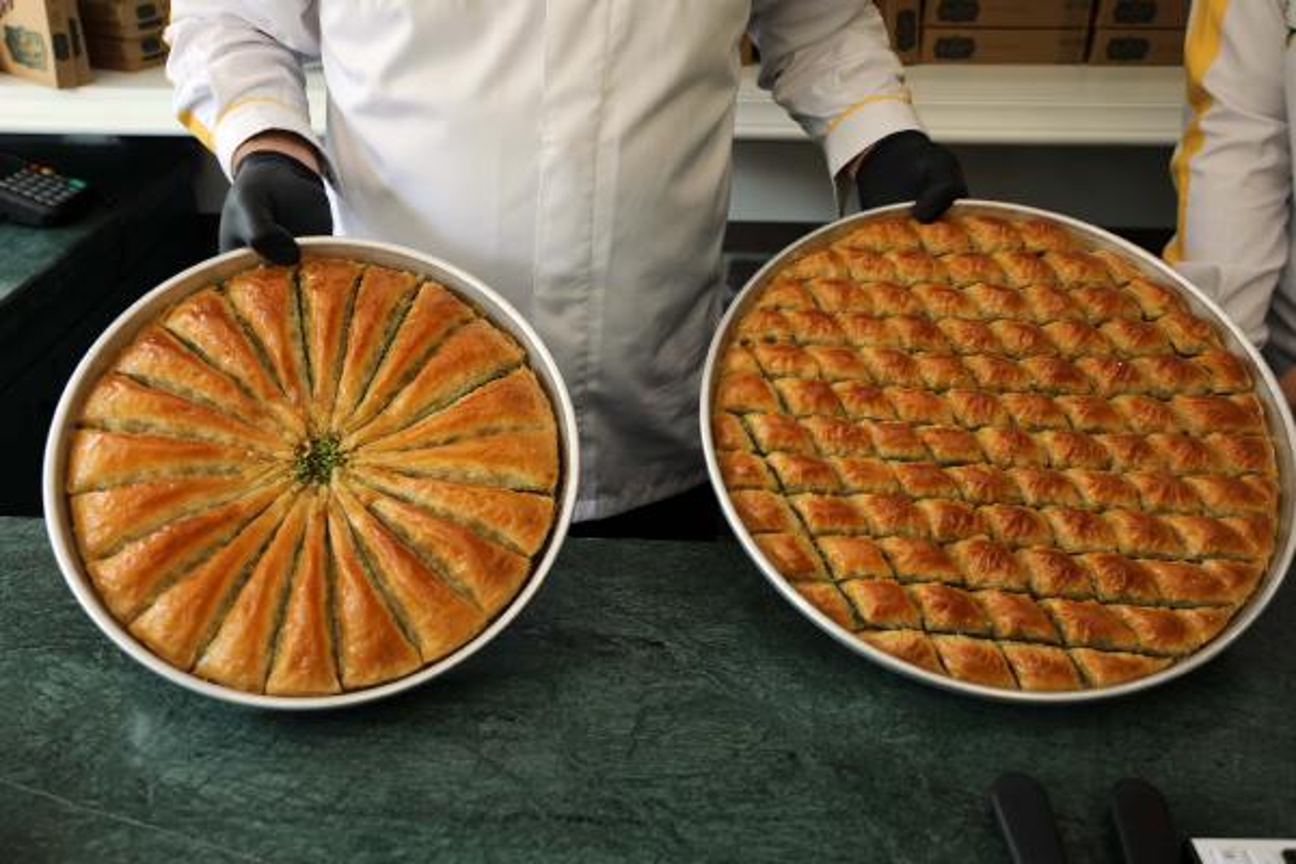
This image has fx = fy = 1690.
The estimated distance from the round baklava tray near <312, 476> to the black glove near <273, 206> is 0.3 metres.
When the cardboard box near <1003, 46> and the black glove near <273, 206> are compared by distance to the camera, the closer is the black glove.
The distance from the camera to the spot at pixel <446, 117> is 1.4 metres.
